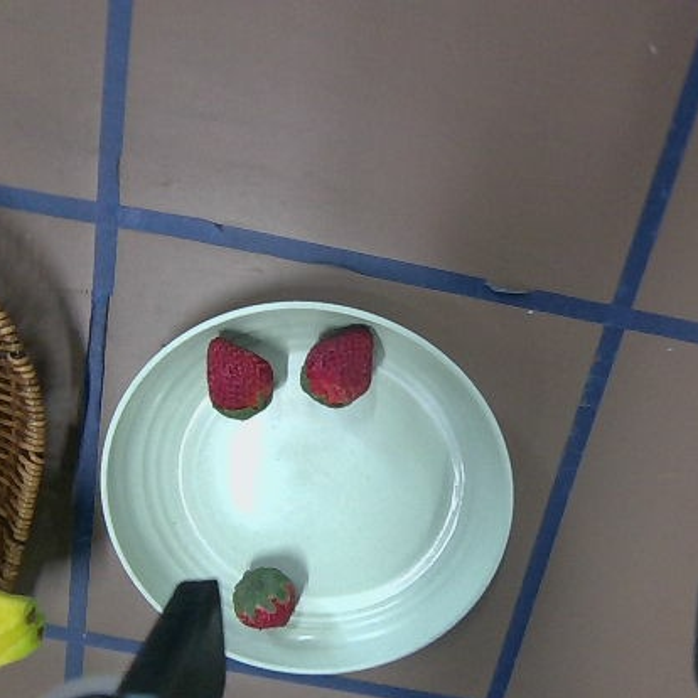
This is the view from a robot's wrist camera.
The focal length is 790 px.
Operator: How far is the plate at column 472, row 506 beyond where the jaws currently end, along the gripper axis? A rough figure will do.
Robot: Moving straight along its axis, the tool tip reaches the level of the plate at column 472, row 506 after 220 millimetres.
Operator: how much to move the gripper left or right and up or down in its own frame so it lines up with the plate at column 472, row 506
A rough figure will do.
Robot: The sideways and vertical offset from the gripper's axis to the plate at column 472, row 506 is 19 millimetres right and 59 millimetres down.
